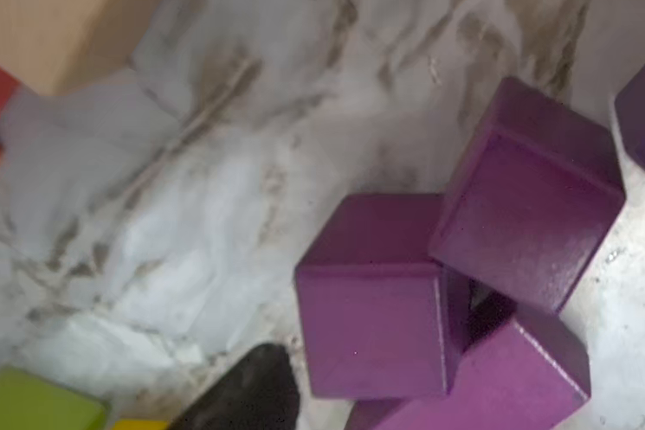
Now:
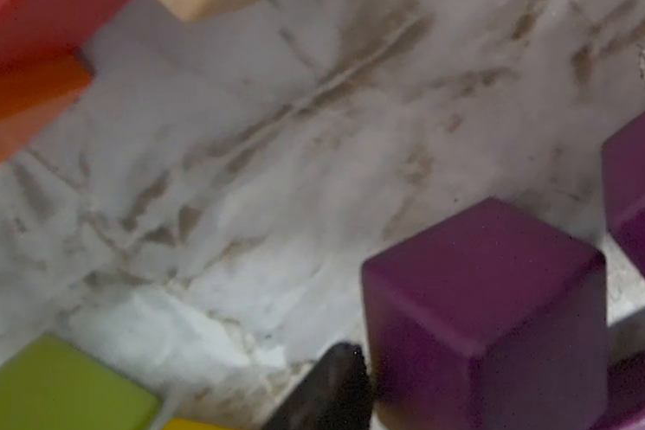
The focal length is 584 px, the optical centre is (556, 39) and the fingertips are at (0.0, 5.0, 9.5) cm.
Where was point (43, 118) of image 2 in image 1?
out of view
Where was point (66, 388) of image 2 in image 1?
[23, 406]
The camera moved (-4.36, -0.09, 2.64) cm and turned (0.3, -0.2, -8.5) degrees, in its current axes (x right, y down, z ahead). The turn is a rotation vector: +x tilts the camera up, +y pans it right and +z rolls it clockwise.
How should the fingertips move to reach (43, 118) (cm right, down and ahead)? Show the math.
In image 1: out of view, so can't triangulate
Depth by eye ≈ 10.6 cm
Right of the camera = (x − centre x) × depth ÷ focal length = (43 − 556) × 10.6 ÷ 584 = -9.3 cm
Down from the camera = (y − centre y) × depth ÷ focal length = (118 − 39) × 10.6 ÷ 584 = 1.4 cm
Offset = (right, down, depth) − fingertips = (-9.3, 1.4, 10.6) − (0.0, 5.0, 9.5) = (-9.3, -3.6, 1.1) cm
Between the fingers? no
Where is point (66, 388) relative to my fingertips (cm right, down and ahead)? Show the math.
In image 1: (23, 406)
Lens distortion: small
With the camera's turn undone = (23, 406) rotated by (-0.3, 0.2, 8.5) degrees = (-23, 326)
Shift in x = -23 − 66 = -89 px
Pixels from centre = -23 − 556 = -579 px
Depth = (focal length × move right − pixels from centre × move ahead) ÷ shift = (584 × (-4.36) − (-579) × 2.64) ÷ (-89) = (-2546.24 − (-1528.56)) ÷ (-89) = -1017.68 ÷ (-89) = 11.4 cm
Right of the camera ≈ -9.6 cm
Down from the camera ≈ 6.3 cm
Offset = (right, down, depth) − fingertips = (-9.6, 6.3, 11.4) − (0.0, 5.0, 9.5) = (-9.6, 1.3, 1.9) cm
Between the fingers? no
